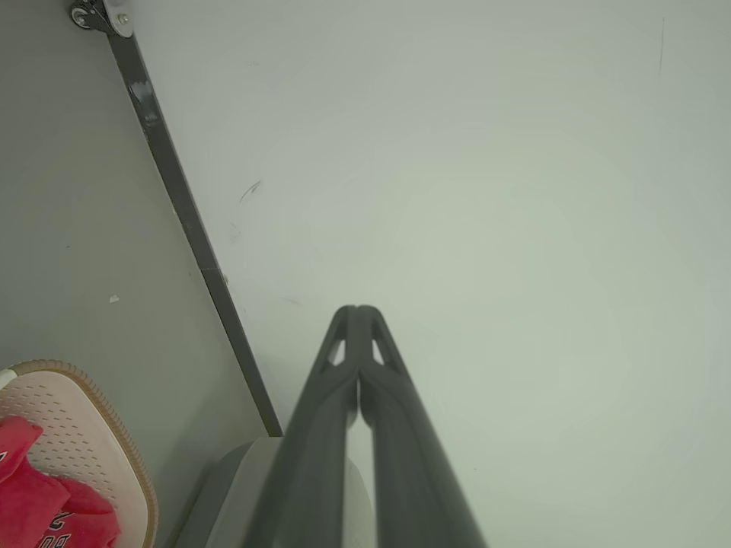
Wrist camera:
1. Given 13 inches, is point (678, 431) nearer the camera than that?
No.
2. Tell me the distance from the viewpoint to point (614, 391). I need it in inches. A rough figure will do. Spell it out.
Twenty-one inches.
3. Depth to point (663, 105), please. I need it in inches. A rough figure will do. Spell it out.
Fifteen inches.
